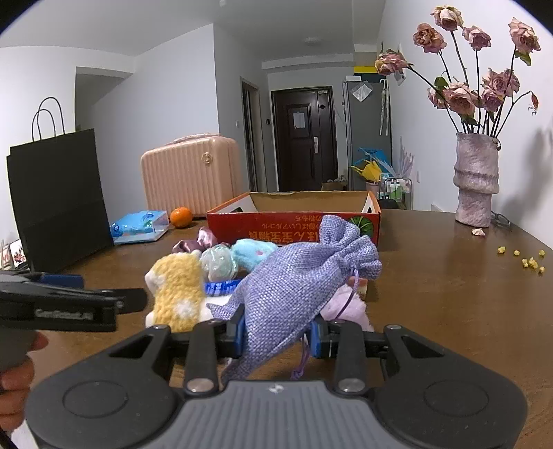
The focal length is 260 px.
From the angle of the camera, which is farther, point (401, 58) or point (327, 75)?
point (327, 75)

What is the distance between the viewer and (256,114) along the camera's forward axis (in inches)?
152.33

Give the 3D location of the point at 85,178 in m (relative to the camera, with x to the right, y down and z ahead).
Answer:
(-0.484, -0.179, 0.500)

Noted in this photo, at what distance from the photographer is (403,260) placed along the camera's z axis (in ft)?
1.278

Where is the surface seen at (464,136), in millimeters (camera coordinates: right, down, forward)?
(462, -279, 466)

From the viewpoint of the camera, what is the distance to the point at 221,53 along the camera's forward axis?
2.451 meters

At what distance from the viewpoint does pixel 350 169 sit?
9.631ft

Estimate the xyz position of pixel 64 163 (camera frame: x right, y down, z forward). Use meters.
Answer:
(-0.512, -0.207, 0.433)

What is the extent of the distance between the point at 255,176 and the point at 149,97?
207.5 centimetres

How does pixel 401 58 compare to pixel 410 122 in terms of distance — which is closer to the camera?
pixel 401 58

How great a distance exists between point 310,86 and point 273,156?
1.572m

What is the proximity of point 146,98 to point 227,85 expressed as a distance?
1.140 metres

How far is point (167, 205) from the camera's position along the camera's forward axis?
0.738 metres

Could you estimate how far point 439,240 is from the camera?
457 mm

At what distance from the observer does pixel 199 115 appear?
2667mm

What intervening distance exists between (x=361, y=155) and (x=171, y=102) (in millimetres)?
2450

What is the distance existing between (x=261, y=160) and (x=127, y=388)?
424.1 cm

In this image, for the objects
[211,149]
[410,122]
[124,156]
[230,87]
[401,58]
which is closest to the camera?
[401,58]

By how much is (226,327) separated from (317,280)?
4.8cm

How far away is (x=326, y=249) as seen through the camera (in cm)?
14.0

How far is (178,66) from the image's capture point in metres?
2.445

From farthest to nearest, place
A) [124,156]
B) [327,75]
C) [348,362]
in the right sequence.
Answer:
[327,75] > [124,156] > [348,362]

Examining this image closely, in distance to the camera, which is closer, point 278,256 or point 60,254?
point 278,256
